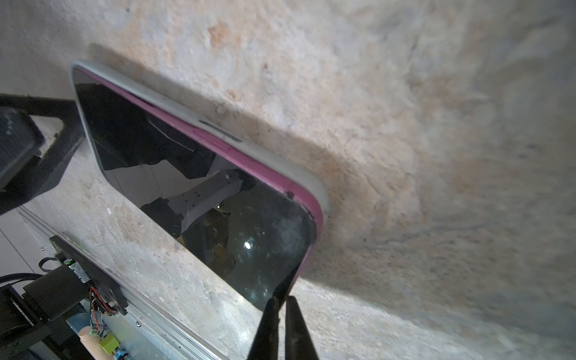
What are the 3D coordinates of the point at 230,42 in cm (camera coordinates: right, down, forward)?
(-1.7, -5.0, 7.1)

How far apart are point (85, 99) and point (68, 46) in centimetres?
3.7

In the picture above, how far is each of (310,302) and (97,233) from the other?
0.278 metres

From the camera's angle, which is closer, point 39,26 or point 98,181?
point 39,26

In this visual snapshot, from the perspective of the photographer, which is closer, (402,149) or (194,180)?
(402,149)

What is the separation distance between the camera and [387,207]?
69mm

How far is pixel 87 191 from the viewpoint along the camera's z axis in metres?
0.204

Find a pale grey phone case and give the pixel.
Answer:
(265,152)

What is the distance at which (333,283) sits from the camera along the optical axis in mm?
96

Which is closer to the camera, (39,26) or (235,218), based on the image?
(235,218)

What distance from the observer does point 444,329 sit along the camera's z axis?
78mm

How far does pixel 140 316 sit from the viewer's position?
0.314 m

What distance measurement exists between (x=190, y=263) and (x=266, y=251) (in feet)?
0.321

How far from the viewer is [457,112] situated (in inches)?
2.02

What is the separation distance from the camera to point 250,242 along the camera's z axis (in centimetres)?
9.4

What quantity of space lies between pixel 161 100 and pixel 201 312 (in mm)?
178

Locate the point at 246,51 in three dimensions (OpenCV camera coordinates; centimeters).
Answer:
(-1.1, -4.6, 7.0)

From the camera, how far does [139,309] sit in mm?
299
